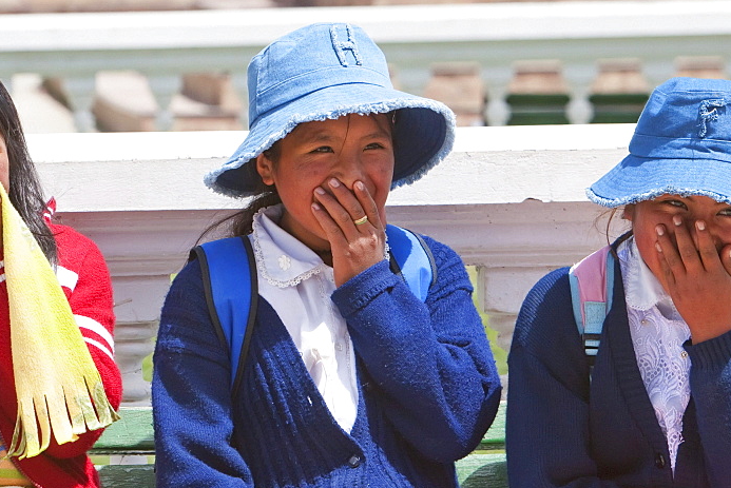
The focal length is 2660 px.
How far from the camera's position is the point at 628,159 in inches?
210

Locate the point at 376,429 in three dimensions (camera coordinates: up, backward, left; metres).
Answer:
(-0.37, -5.31, -0.02)

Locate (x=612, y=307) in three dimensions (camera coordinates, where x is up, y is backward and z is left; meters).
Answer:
(-0.13, -5.33, -0.49)

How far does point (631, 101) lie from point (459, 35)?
2604 millimetres

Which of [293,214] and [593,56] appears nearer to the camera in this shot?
[293,214]

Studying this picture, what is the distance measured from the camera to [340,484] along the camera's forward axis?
17.0 feet

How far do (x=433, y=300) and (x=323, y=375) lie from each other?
356 mm

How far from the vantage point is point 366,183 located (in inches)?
209

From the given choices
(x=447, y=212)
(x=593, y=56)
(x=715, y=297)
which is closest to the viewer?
(x=715, y=297)

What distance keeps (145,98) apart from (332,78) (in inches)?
562

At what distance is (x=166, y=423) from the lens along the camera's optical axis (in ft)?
17.0

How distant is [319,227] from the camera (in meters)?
5.38

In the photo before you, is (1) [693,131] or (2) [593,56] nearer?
(1) [693,131]

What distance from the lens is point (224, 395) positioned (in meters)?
5.24

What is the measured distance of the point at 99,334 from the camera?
18.5ft

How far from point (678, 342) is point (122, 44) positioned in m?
6.58

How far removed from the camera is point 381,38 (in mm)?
11754

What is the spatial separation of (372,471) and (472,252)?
139 cm

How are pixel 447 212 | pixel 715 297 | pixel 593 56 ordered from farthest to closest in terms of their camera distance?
pixel 593 56
pixel 447 212
pixel 715 297

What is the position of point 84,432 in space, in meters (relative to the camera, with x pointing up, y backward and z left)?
(-0.38, -5.35, 0.56)

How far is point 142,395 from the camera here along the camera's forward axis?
684cm

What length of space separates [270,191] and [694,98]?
1.16 m
